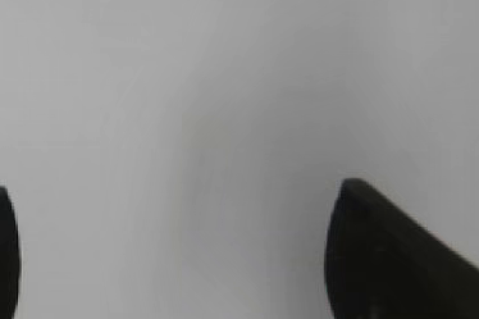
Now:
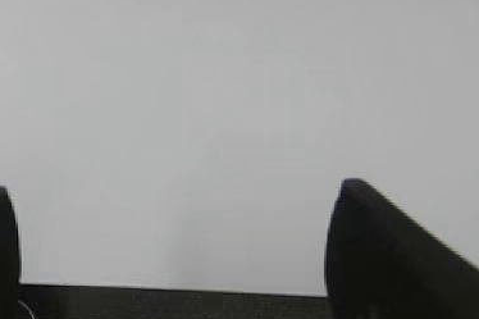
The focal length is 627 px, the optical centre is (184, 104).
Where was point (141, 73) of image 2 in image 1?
out of view
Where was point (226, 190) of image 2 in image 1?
out of view
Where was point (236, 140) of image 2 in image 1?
out of view
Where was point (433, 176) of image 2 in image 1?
out of view
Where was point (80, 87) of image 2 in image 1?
out of view
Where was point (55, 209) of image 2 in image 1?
out of view
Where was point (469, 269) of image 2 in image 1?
on the gripper
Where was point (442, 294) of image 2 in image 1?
on the gripper
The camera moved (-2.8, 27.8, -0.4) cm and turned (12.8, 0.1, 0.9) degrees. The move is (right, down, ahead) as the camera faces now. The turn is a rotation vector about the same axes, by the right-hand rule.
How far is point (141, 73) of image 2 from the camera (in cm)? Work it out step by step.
Match in image 1: out of view, so can't triangulate
Estimated depth ≈ 31.1 cm
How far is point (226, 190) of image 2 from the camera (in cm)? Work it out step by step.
Match in image 1: out of view, so can't triangulate
Estimated depth ≈ 31.0 cm
